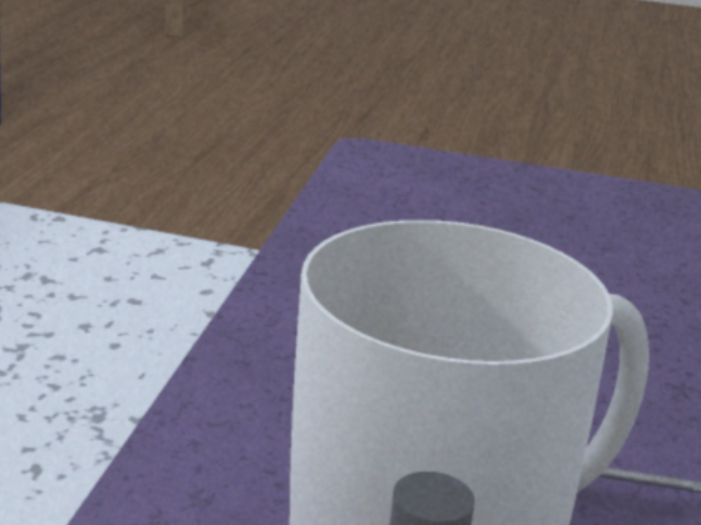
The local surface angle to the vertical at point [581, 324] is 0 degrees.
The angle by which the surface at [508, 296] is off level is 90 degrees.
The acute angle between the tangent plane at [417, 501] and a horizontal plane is 0 degrees.
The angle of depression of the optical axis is 26 degrees.
